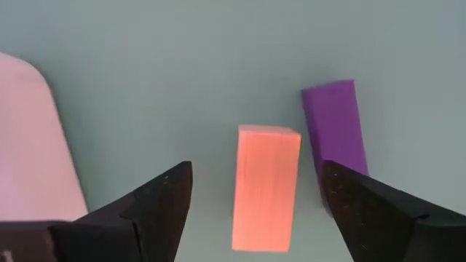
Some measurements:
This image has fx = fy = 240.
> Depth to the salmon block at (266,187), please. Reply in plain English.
Maybe 106 mm.
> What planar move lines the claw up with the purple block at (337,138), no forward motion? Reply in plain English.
Translate 41 mm to the right and 13 mm up.
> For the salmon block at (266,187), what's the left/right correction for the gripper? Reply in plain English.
Around 4 mm to the right.
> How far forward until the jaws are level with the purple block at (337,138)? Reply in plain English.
Approximately 14 mm.
